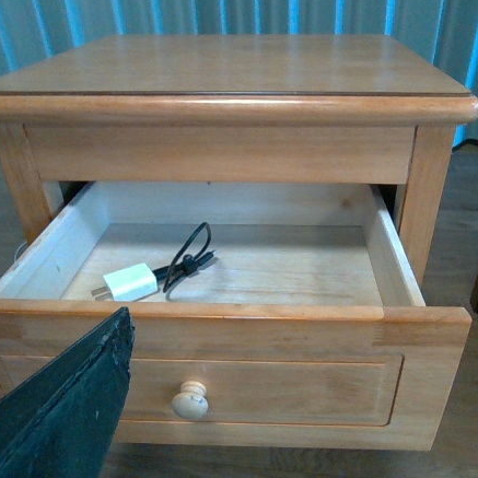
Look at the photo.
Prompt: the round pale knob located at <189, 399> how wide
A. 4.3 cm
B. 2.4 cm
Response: B. 2.4 cm

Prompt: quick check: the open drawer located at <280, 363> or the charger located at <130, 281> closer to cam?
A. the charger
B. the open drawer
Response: B. the open drawer

